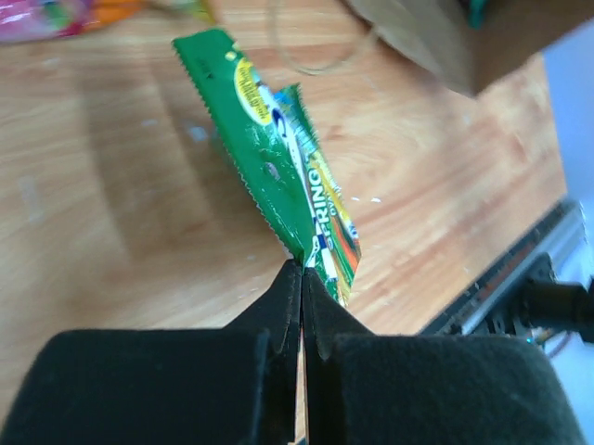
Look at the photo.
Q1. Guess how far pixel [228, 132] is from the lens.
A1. Its depth is about 134 mm.

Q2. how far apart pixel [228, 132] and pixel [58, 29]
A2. 113 mm

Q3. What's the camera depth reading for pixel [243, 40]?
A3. Roughly 244 mm.

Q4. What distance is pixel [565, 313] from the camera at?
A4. Maybe 429 mm.

